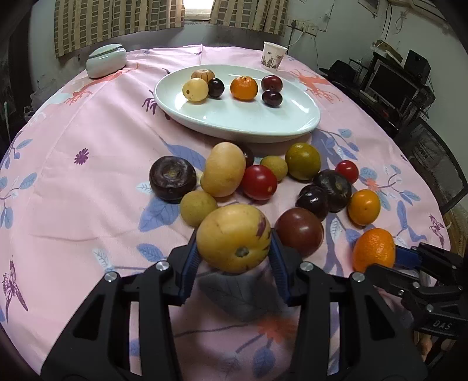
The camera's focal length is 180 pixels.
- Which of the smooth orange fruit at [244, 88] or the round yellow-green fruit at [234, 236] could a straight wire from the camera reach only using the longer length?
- The smooth orange fruit
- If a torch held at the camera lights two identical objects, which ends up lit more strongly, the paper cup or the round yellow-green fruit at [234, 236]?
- The round yellow-green fruit
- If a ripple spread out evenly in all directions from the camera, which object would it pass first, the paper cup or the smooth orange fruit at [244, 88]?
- The smooth orange fruit
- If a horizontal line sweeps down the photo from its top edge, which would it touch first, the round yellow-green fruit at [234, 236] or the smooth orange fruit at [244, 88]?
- The smooth orange fruit
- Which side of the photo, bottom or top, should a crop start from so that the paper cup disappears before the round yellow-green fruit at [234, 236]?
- Top
